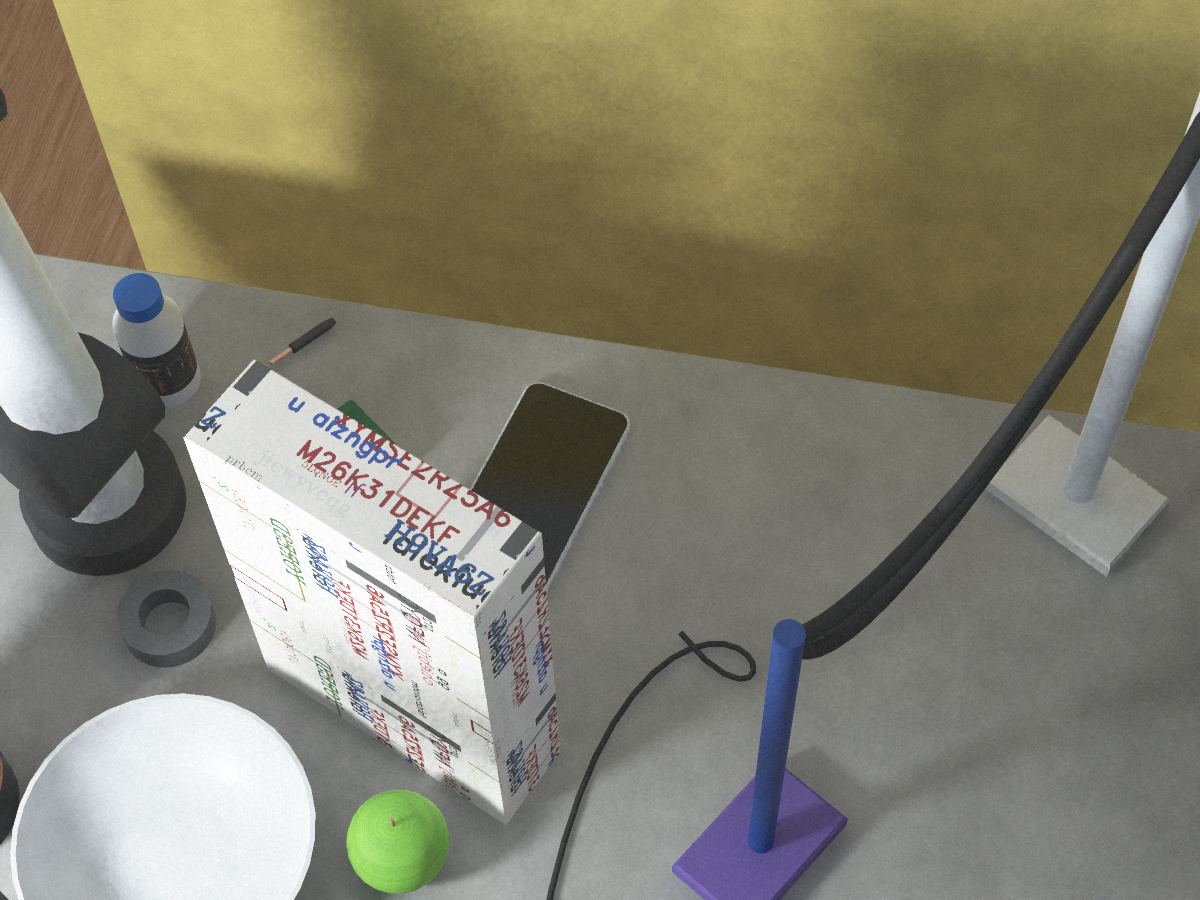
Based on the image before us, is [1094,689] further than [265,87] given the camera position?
No

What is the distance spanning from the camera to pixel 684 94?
148.4cm

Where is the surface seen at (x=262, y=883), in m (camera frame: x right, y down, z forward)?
(-0.200, 0.257, 1.272)

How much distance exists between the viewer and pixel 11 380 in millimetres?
1231

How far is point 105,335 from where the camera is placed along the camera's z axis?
1480 mm

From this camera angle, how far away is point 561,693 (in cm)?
134.0

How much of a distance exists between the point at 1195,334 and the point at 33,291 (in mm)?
866

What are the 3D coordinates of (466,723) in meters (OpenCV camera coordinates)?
(-0.074, 0.151, 1.187)

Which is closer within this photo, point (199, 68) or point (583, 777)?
point (583, 777)

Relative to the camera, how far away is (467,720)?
1.18 m

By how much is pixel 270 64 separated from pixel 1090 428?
0.64 metres

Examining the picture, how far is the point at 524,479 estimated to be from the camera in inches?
55.44

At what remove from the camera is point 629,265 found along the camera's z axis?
5.495 ft

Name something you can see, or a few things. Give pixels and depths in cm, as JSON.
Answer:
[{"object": "bottle", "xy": [155, 338], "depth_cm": 138.4}]

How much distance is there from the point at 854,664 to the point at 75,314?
23.15 inches

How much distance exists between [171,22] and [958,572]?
672 mm

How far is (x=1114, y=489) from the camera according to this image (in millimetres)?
1389

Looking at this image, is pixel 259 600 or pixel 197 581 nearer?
pixel 259 600
